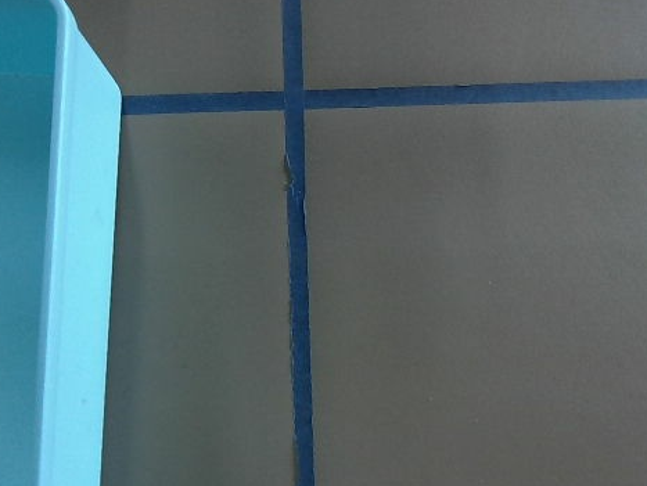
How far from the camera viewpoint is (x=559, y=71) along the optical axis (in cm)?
35.1

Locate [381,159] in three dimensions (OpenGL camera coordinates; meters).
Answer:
(0.032, 0.045, -0.348)

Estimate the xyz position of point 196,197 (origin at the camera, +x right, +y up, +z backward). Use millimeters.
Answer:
(-69, 25, -345)

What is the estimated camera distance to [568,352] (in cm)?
35.1

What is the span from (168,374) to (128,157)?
0.12 m

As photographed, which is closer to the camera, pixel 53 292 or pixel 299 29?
pixel 53 292

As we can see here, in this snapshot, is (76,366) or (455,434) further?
(455,434)

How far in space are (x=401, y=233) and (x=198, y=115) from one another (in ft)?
0.42

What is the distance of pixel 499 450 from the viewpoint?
35.0cm

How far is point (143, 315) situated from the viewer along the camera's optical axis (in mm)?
344

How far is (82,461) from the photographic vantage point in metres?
0.30

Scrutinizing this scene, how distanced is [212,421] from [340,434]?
0.07 m

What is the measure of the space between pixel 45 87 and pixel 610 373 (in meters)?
0.34

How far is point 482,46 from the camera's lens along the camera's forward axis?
35.0 centimetres

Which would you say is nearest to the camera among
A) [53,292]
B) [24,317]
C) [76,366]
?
[53,292]

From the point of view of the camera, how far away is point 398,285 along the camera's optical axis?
34.8cm

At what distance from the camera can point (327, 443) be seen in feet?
1.14

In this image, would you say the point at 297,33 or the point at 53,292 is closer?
the point at 53,292

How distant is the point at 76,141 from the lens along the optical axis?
261 millimetres

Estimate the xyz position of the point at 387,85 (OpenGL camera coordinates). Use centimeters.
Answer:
(3.5, 8.6, -34.8)

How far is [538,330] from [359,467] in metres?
0.12

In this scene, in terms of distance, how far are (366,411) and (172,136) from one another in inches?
7.20

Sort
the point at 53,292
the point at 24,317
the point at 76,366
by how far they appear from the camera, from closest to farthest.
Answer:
the point at 53,292, the point at 76,366, the point at 24,317
